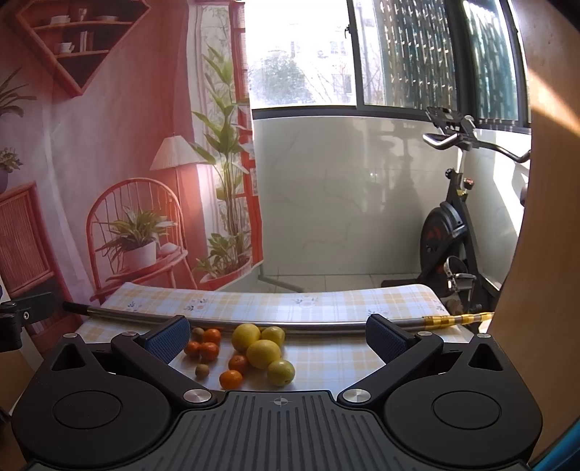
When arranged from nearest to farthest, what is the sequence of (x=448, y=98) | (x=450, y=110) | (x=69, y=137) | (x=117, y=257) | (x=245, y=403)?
(x=245, y=403), (x=69, y=137), (x=117, y=257), (x=450, y=110), (x=448, y=98)

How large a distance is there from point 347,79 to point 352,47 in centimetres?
22.0

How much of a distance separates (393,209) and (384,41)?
112.7cm

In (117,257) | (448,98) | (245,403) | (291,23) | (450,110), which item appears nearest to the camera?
(245,403)

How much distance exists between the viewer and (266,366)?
0.45 metres

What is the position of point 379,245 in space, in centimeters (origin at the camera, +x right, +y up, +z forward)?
(63.3, 5.3, 160.6)

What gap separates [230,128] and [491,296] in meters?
1.31

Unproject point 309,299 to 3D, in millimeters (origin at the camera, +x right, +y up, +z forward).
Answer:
(80, -114, 668)

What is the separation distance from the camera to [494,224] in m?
1.02

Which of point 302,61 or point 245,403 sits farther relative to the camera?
point 302,61

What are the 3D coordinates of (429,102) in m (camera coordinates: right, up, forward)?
(0.981, 0.972, 1.344)

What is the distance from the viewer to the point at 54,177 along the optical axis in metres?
0.59

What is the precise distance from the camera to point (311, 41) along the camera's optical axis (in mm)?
1240

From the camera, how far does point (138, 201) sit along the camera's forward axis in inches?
34.18

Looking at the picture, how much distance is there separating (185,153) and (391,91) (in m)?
1.32

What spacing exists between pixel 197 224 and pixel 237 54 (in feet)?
2.85

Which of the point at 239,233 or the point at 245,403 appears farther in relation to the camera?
the point at 239,233

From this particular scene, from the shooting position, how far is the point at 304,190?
59.59 inches

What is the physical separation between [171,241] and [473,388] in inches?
42.75

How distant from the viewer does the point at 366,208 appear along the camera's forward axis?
5.011 feet

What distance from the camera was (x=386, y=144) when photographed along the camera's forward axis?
53.76 inches

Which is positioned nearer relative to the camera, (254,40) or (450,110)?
(450,110)

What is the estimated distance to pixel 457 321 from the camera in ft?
1.59
